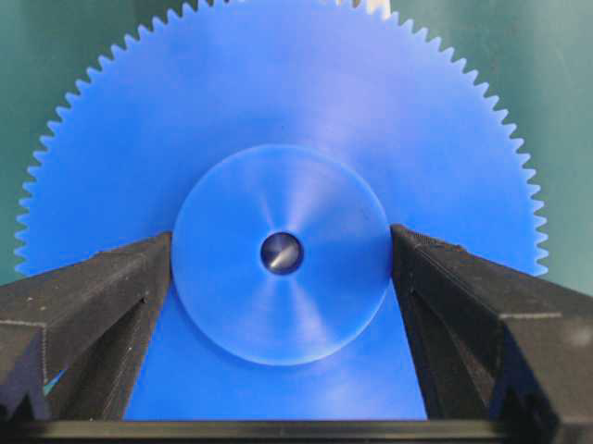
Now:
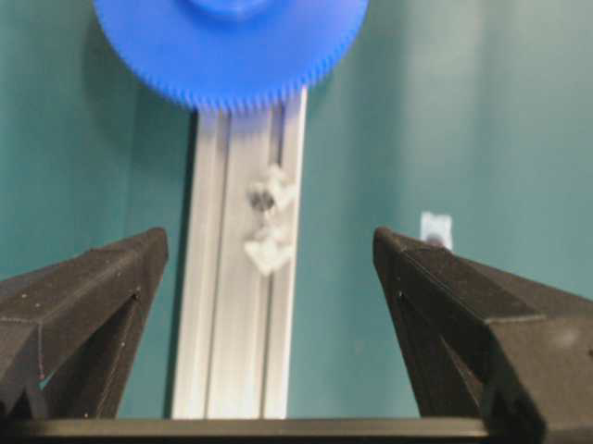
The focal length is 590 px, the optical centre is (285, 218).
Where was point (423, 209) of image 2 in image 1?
out of view
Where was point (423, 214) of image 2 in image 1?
out of view
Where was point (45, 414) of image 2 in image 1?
on the gripper
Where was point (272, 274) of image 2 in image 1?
out of view
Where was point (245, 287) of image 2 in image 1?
out of view
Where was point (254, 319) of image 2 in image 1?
out of view
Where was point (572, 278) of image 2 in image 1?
out of view
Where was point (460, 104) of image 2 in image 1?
out of view
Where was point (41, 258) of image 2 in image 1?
out of view
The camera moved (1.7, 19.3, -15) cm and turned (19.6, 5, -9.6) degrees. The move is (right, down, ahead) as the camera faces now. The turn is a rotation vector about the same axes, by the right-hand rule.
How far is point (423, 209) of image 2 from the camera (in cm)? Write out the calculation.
Same point in image 1: out of view, so can't triangulate
Depth by eye ≈ 35.8 cm
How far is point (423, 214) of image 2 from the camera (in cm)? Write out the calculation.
Same point in image 1: out of view, so can't triangulate
Depth by eye ≈ 35.7 cm
